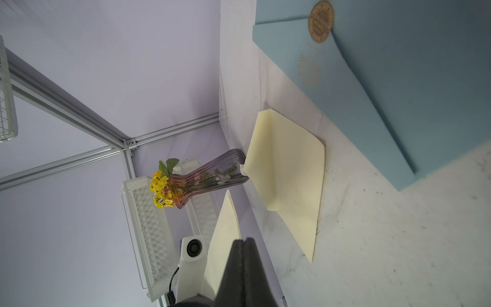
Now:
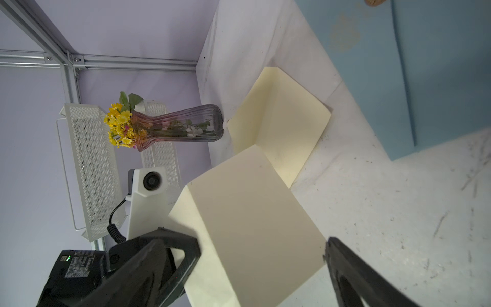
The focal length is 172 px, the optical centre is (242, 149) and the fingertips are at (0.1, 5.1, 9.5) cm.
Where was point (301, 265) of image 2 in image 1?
out of view
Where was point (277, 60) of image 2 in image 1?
[269, 102]
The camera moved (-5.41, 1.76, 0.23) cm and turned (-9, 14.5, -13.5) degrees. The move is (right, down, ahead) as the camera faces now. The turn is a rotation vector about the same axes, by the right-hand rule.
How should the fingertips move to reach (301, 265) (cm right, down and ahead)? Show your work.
Match in image 1: out of view, so can't triangulate
Estimated depth ≈ 11.9 cm
Right of the camera ≈ 4.1 cm
Down from the camera ≈ 7.5 cm
From the fingertips = (right, down, depth) - fingertips = (4.1, 7.5, 11.9) - (0.1, 5.1, 9.5) = (4.0, 2.4, 2.4) cm
Would closing now pinch that exact spot? no
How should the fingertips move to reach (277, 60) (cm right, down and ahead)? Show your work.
Match in image 1: (269, 102)
Lens distortion: small
With the camera's turn undone = (269, 102) rotated by (9, -14.5, 13.5) degrees = (240, 75)
Parallax in x = 240 - 277 = -37 px
Pixels from centre = 240 - 242 = -2 px
Depth = (focal length · move right - pixels from centre · move ahead) / parallax = (172 · (-5.41) - (-2) · 0.23) / (-37) = (-930.52 - (-0.46)) / (-37) = -930.06 / (-37) = 25.1 cm
Right of the camera ≈ 5.1 cm
Down from the camera ≈ -12.2 cm
From the fingertips = (right, down, depth) - fingertips = (5.1, -12.2, 25.1) - (0.1, 5.1, 9.5) = (5.0, -17.3, 15.6) cm
Would closing now pinch that exact spot? no
